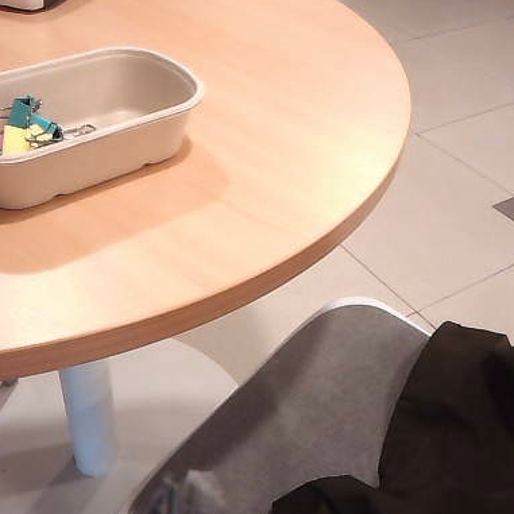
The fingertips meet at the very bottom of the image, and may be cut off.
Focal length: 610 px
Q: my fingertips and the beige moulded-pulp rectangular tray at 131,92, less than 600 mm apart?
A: Yes
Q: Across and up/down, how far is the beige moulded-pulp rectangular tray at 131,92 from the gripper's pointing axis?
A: 83 mm left and 70 mm down
